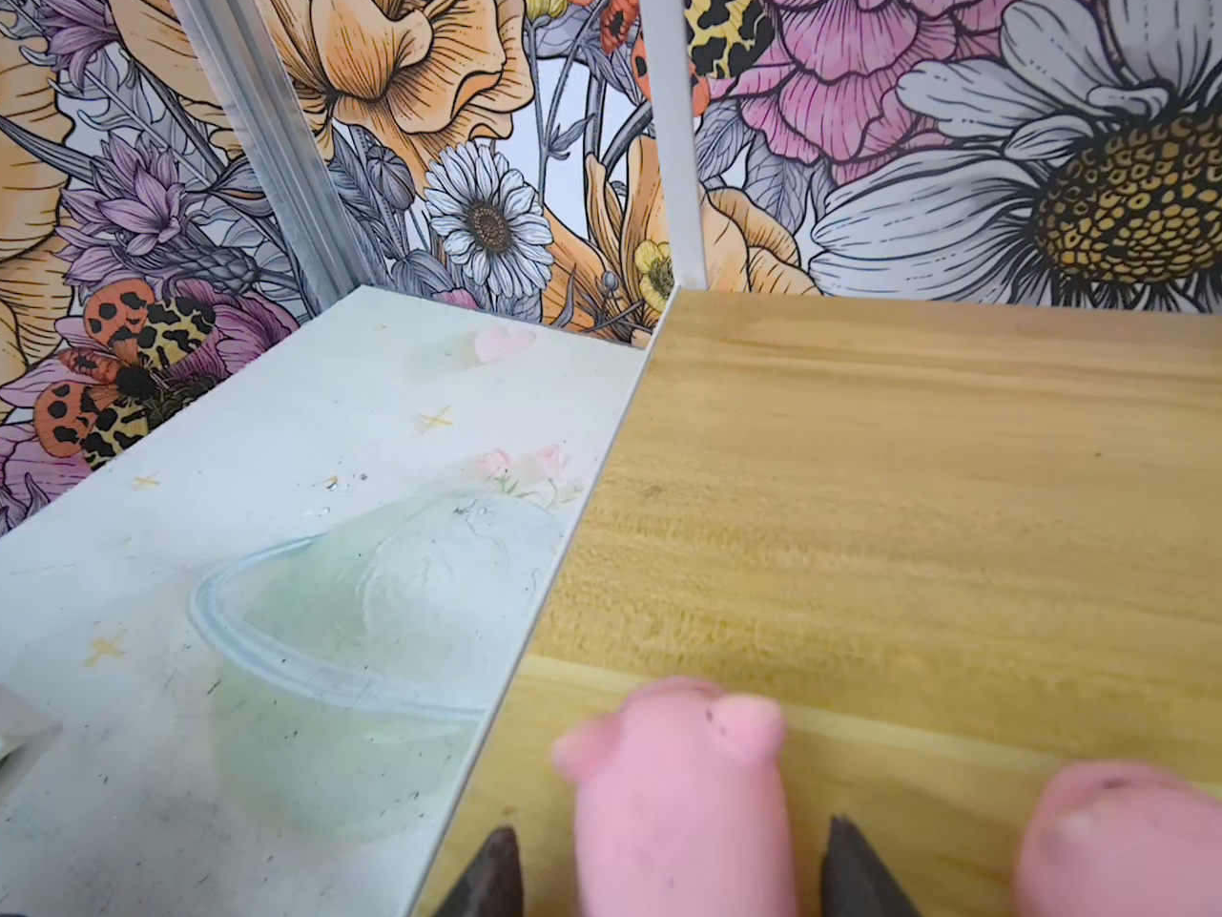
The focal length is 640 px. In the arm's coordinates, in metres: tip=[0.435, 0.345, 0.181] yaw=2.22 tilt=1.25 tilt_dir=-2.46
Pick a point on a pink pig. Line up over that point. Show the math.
Pink pig: at (685, 868)
Going straight down, the gripper lands at: (664, 860)
Gap right in the image: about 0.004 m
Gap up in the image: about -0.005 m
Image right, in the arm's axes = (cos(yaw), sin(yaw)) = (cos(2.22), sin(2.22)) = (-0.605, 0.797)
Image up, in the arm's axes = (-sin(yaw), cos(yaw)) = (-0.797, -0.605)
Move = gap right * image right + gap up * image up = 0.004 * (-0.605, 0.797) + (-0.005) * (-0.797, -0.605) = (0.002, 0.006) m
Goal = tip + move = (0.435, 0.345) + (0.002, 0.006) = (0.437, 0.351) m
Length of the move = sqrt(0.002^2 + 0.006^2) = 0.006 m
Lined up already (within 0.02 m)? 0.006 < 0.02, so yes
